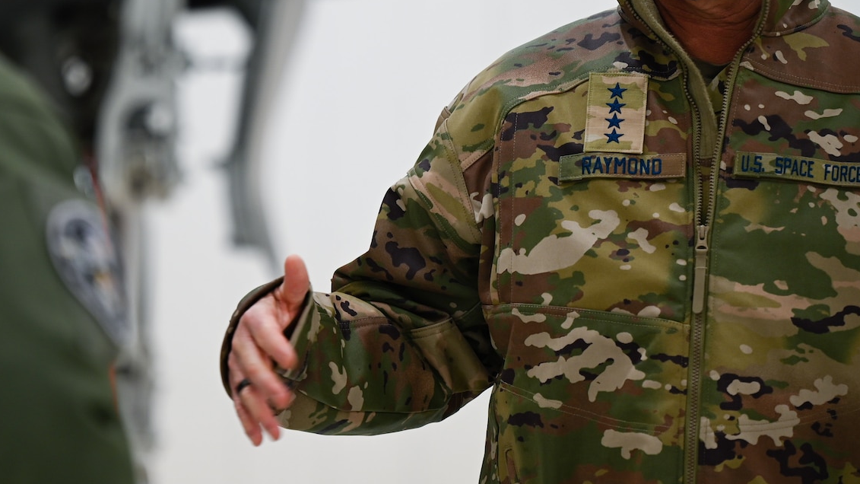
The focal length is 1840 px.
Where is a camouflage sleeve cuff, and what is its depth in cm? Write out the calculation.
Pixel: (234, 326)
Endpoints: (223, 391), (277, 277)
Apparent size = √((277 − 223)² + (391 − 277)²) = 126 px
Real size ≈ 10.6 cm
Distance from the camera = focal length × real size / apparent size = 1840 × 10.6 / 126 = 154.8 cm
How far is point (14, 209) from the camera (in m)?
1.207
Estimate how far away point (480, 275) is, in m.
1.595
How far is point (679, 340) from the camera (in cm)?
150.2
